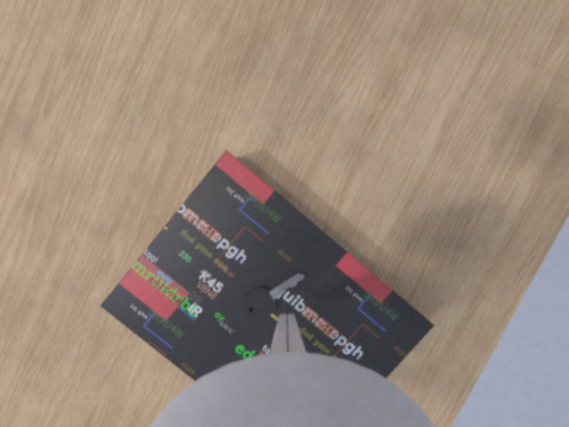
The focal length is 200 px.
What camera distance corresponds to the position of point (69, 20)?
17.1 cm

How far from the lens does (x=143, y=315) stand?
0.16 m

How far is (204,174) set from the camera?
0.583 feet

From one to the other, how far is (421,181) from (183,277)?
0.702 ft

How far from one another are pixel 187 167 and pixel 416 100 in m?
0.21

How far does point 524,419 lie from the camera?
1.08m

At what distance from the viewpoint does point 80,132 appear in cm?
17.6

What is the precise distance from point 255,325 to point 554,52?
336 mm

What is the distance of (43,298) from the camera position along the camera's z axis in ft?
0.61

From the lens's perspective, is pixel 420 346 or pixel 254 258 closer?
pixel 254 258

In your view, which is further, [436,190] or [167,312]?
[436,190]

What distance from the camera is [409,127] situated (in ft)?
0.57

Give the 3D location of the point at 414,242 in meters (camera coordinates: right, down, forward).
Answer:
(0.116, 0.026, 0.180)

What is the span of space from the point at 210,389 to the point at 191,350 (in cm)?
14.6

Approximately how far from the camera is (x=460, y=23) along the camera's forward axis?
0.557ft

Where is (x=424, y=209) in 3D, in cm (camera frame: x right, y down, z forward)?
(12.4, -0.4, 17.8)

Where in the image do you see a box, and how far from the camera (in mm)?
[244,255], 155 mm

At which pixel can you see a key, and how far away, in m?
[266,298], 0.153 m

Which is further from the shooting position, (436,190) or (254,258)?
(436,190)
